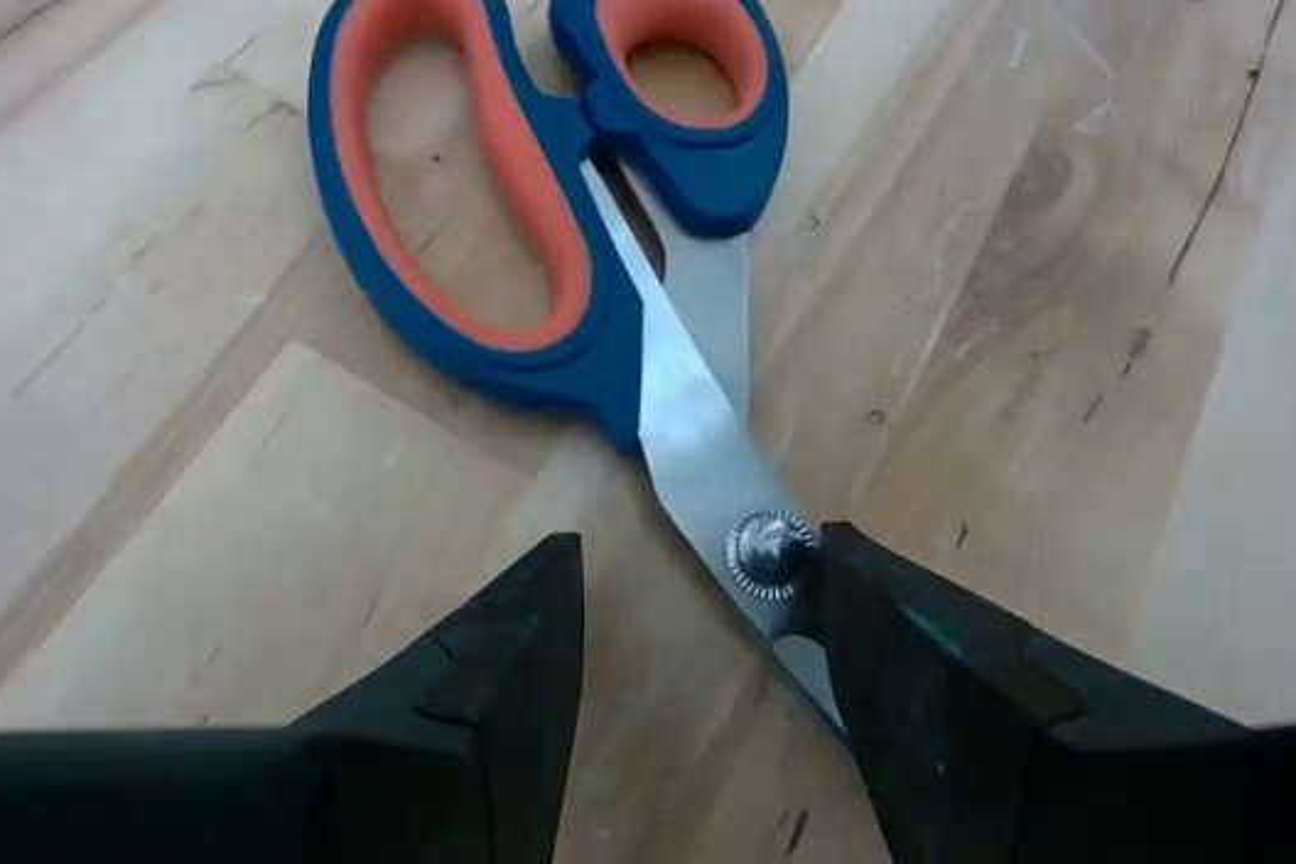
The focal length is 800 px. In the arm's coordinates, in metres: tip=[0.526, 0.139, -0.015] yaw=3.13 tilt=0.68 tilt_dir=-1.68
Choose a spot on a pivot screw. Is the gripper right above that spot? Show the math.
Pivot screw: at (767, 551)
Going straight down, the gripper lands at: (695, 560)
Gap right in the picture ≈ 0.003 m
Gap up in the picture ≈ -0.003 m
Picture right, in the arm's axes = (cos(yaw), sin(yaw)) = (cos(3.13), sin(3.13)) = (-1.000, 0.012)
Picture up, in the arm's axes = (-sin(yaw), cos(yaw)) = (-0.012, -1.000)
Move = gap right * picture right + gap up * picture up = 0.003 * (-1.000, 0.012) + (-0.003) * (-0.012, -1.000) = (-0.003, 0.003) m
Goal = tip + move = (0.526, 0.139) + (-0.003, 0.003) = (0.523, 0.142) m
Length of the move = sqrt((-0.003)^2 + 0.003^2) = 0.004 m
Lined up (within 0.02 m)? 0.004 < 0.02, so yes
